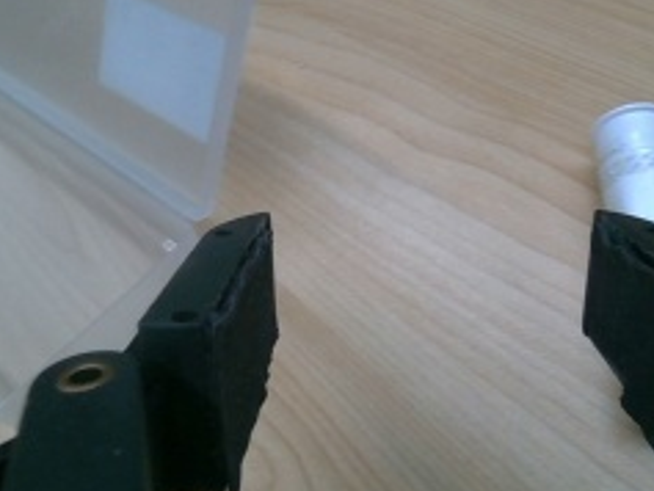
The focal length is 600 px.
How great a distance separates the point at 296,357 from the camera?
0.174 metres

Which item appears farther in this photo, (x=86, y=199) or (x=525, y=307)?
(x=86, y=199)

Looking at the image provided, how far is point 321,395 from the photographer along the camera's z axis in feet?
0.546

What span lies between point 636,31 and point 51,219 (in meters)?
0.236

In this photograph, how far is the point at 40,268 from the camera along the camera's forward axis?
209 millimetres

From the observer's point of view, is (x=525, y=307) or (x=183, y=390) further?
(x=525, y=307)

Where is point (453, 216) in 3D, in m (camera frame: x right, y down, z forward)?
(0.042, -0.010, 0.192)

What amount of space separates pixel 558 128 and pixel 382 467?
0.428ft

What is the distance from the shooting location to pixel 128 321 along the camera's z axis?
7.51 inches

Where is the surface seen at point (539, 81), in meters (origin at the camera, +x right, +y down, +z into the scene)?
(0.082, -0.063, 0.221)

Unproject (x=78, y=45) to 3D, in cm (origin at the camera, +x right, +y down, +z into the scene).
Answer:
(-8.4, -6.9, 20.9)

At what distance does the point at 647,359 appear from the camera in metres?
0.079

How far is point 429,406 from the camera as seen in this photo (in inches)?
6.26

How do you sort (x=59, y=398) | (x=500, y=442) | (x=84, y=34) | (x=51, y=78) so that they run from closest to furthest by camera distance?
(x=59, y=398) → (x=500, y=442) → (x=84, y=34) → (x=51, y=78)

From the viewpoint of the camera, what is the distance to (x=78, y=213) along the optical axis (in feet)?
0.724

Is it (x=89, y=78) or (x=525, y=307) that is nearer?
(x=525, y=307)

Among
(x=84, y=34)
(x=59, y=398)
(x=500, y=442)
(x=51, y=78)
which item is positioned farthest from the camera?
(x=51, y=78)

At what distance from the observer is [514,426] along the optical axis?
152 millimetres

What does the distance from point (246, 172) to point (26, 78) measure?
96 millimetres

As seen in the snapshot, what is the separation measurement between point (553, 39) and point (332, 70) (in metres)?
0.091

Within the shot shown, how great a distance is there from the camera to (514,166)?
0.654 feet

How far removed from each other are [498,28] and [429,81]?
0.141 ft

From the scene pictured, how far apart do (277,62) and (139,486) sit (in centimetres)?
22.2
